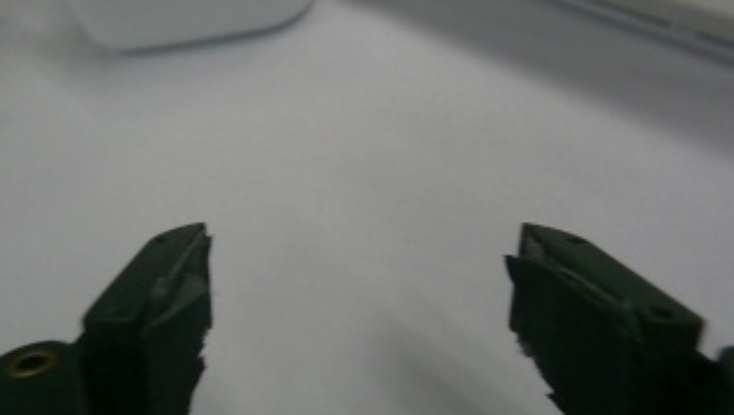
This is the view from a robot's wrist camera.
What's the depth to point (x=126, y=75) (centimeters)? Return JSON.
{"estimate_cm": 23.2}
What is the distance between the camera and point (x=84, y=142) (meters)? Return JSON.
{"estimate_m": 0.209}
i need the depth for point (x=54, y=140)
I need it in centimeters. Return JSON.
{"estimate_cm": 21.2}
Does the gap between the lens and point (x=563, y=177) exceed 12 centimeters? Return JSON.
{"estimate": true}
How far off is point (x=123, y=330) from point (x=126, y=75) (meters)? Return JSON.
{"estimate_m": 0.204}
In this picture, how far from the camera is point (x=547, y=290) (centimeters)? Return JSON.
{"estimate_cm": 8.9}
